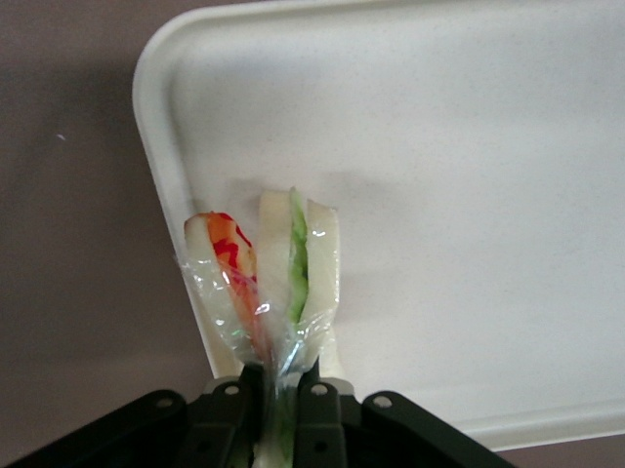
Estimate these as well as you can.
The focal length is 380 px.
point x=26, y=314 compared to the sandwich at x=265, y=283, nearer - The sandwich at x=265, y=283
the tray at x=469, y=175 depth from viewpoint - 17.7 cm
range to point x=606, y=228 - 19.5 cm
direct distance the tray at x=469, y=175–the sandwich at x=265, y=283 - 10.9 cm
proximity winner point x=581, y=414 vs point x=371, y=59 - Point x=371, y=59
